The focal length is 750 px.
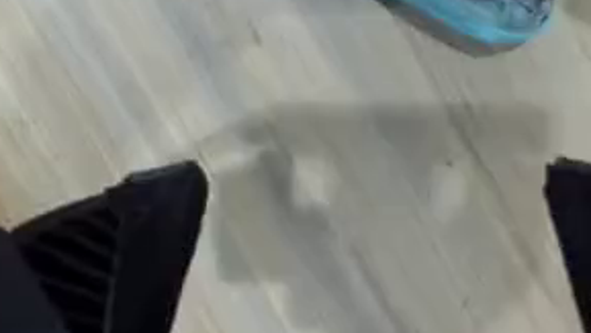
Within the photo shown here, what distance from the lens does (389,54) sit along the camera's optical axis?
1.419 ft

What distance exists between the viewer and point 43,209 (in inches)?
17.70

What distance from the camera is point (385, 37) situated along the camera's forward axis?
0.431m

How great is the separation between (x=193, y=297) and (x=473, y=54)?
0.721 feet

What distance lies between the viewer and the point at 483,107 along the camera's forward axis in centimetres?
43.6

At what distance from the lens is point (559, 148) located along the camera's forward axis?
438 mm

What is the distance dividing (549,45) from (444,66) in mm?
64

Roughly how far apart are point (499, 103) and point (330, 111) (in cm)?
10.1

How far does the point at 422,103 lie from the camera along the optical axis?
0.436 meters

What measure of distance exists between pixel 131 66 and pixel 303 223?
0.441 feet

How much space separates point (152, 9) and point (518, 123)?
22.4 centimetres

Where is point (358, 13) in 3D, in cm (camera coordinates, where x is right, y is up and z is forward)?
(3.7, 8.9, 43.0)

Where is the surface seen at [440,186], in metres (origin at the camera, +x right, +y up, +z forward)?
(0.087, -0.012, 0.443)

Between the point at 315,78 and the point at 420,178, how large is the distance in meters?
0.086

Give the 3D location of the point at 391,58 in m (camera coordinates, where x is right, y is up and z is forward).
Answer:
(0.057, 0.064, 0.433)

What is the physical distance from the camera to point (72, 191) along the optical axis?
44.8cm

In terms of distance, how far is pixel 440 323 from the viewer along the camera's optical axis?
45.5cm

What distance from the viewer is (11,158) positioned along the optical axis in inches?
17.55
